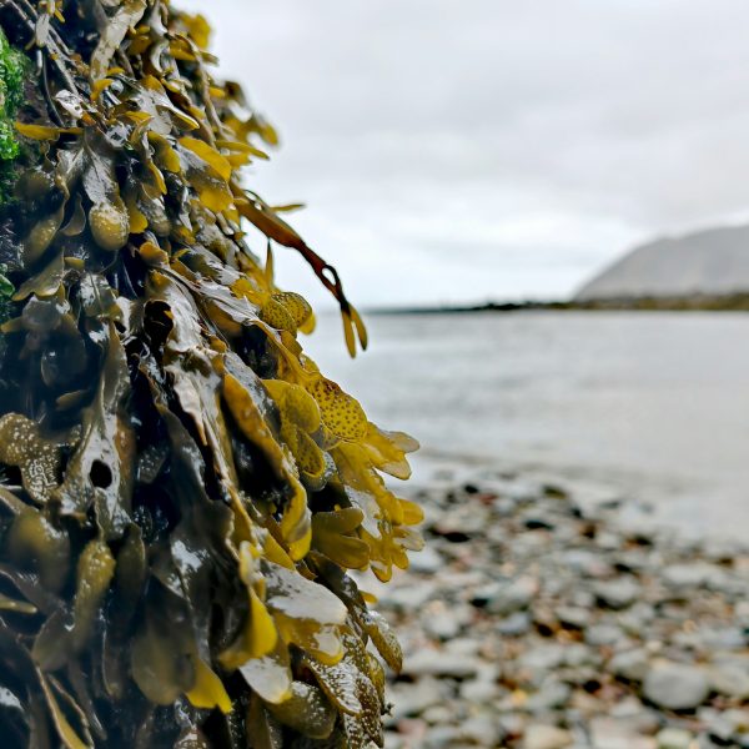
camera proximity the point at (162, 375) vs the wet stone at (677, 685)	point at (162, 375)
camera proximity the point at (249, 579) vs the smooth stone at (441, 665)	point at (249, 579)
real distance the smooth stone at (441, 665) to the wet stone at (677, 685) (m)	0.339
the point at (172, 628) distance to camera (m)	0.874
